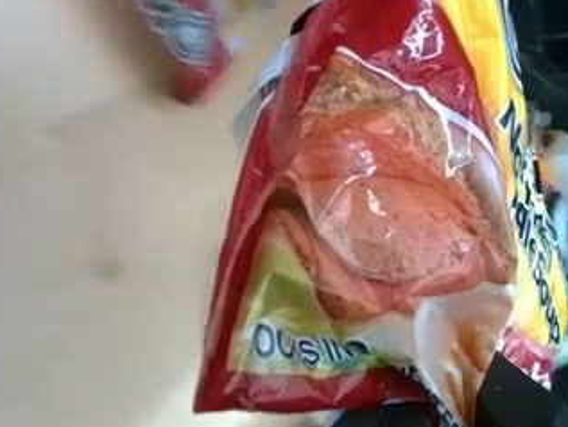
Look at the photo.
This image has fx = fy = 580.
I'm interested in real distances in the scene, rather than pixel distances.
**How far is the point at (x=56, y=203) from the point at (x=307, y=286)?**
approx. 0.111 metres

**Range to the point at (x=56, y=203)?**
approx. 0.172 metres

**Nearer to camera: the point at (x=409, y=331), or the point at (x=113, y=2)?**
the point at (x=409, y=331)

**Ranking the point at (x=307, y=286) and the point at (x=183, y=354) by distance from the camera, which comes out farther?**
the point at (x=183, y=354)

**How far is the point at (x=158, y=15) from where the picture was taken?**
approx. 0.198 metres

